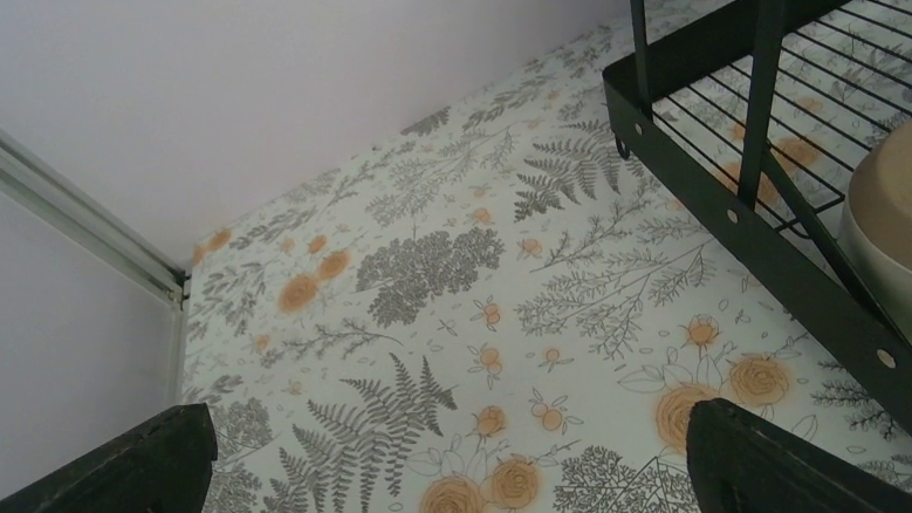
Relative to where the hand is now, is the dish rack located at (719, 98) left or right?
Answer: right
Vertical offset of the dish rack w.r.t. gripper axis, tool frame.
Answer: 9 mm up
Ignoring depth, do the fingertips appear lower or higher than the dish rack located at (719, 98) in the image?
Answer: lower
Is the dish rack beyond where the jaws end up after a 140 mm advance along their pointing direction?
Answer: yes
